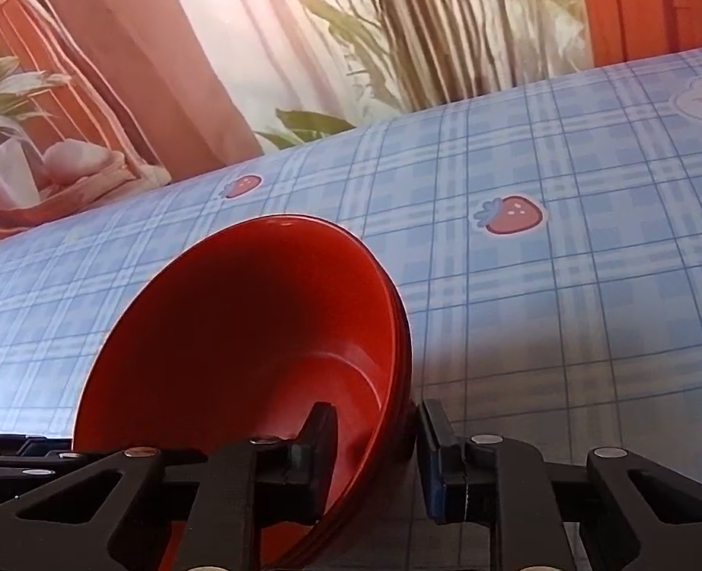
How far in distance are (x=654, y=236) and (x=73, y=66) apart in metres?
0.471

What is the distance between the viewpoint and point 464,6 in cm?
34.8

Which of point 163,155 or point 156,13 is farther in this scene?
point 163,155

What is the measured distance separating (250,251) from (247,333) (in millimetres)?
30

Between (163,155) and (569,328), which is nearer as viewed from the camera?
(569,328)

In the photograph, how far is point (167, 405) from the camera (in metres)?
0.191

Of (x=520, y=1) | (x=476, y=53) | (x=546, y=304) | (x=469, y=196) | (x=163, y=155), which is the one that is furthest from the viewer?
(x=163, y=155)

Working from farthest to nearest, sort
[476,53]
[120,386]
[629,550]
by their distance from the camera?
[476,53]
[120,386]
[629,550]

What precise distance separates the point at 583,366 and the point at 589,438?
0.027m

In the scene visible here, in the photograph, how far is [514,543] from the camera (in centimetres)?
6.3

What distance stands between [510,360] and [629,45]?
25.7cm

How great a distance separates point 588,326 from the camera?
18.9 centimetres

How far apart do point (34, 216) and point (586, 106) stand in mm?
597

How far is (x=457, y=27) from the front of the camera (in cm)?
36.3

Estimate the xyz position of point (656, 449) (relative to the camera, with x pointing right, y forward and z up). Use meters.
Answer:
(0.092, 0.150, -0.050)

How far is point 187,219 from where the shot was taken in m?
0.354

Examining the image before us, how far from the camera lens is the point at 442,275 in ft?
0.771

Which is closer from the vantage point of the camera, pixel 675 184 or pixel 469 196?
pixel 675 184

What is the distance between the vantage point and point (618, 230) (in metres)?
0.212

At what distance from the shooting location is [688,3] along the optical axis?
0.283 meters

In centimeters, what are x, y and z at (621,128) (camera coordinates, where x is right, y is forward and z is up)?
(13.3, 25.2, 7.8)

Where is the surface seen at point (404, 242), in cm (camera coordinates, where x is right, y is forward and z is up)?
(2.4, 25.8, 1.9)

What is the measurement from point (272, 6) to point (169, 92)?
133 mm
